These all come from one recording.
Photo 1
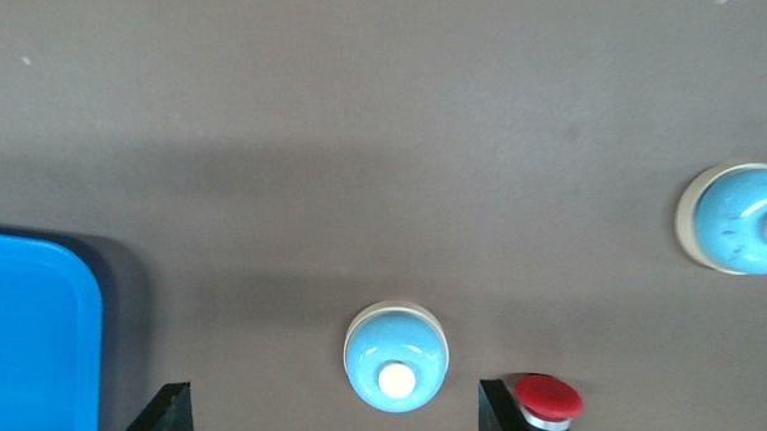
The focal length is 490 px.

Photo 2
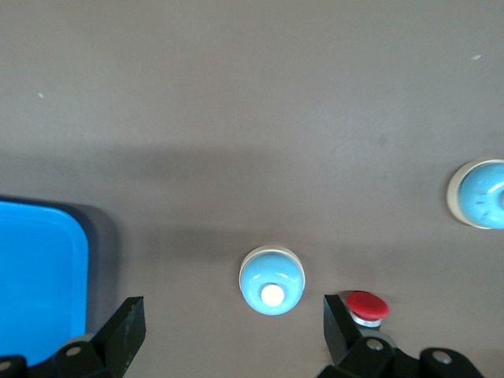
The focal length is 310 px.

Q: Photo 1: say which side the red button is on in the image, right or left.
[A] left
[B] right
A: [B]
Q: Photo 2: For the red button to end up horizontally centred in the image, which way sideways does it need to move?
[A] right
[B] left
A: [B]
